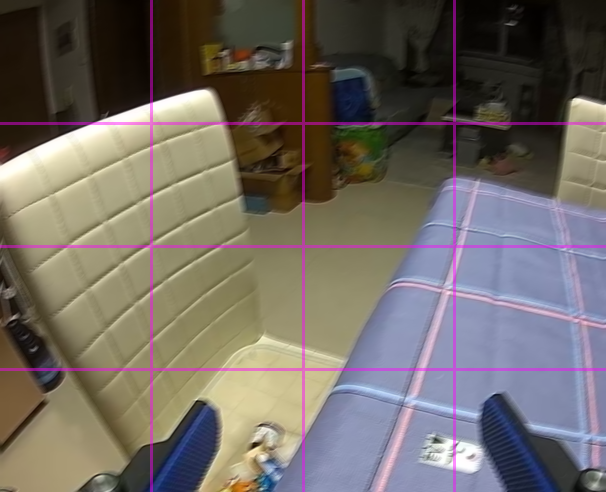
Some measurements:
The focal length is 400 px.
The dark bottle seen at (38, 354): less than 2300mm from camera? Yes.
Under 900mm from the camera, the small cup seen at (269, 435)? Yes.
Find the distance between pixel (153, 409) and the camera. About 571mm.
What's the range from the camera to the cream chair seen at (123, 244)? About 502mm.
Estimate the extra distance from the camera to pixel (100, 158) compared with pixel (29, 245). About 91mm.
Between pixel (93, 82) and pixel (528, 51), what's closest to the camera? Pixel (93, 82).
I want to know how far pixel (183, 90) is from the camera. About 2530mm.
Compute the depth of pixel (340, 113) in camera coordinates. About 2776mm.
